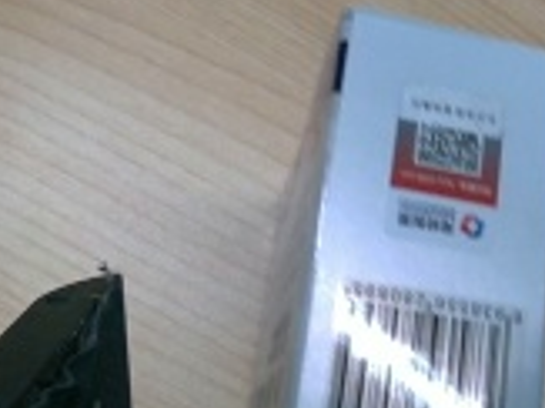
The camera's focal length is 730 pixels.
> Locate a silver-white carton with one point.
<419, 359>
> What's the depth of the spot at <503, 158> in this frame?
approx. 10.6 cm
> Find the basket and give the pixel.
not in this picture
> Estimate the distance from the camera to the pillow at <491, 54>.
not in frame
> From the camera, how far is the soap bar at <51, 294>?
not in view
